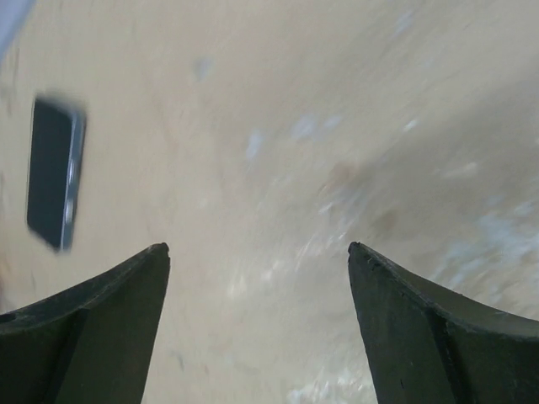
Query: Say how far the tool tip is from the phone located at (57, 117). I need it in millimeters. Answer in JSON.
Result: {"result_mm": 286}
